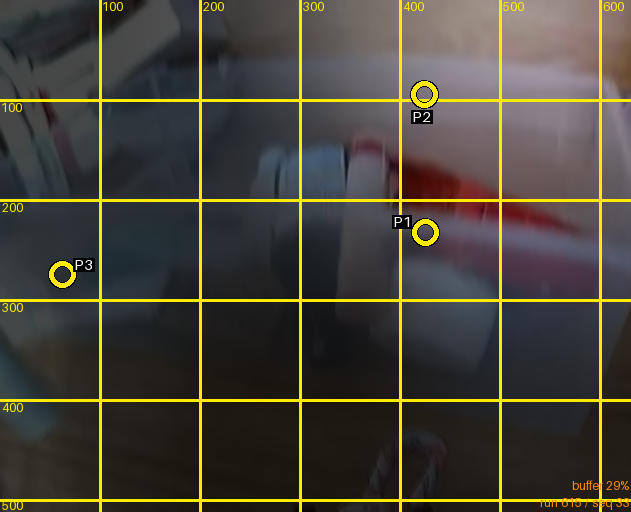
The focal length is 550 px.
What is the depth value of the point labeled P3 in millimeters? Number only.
200
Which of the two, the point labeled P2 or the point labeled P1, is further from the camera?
point labeled P2
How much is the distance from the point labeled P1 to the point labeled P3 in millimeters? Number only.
142
